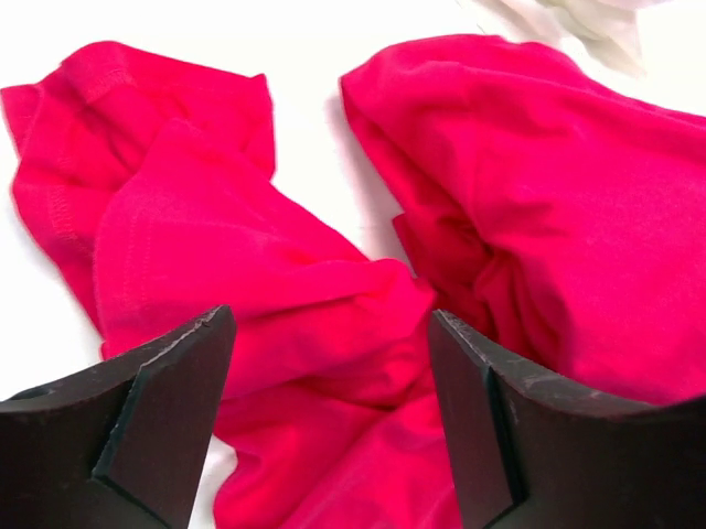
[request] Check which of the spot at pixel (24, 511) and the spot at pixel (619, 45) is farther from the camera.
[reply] spot at pixel (619, 45)
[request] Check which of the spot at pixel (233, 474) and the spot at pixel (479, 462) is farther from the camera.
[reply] spot at pixel (233, 474)
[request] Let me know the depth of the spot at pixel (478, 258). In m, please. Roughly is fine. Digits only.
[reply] 0.22
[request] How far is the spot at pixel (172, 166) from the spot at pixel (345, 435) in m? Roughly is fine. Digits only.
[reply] 0.15
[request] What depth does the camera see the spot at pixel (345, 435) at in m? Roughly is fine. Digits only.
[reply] 0.21
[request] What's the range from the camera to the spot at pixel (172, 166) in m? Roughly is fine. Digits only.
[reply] 0.21
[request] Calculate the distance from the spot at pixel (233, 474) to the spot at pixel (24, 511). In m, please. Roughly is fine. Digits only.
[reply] 0.17
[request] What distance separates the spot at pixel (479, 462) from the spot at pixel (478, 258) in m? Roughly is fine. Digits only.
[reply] 0.14
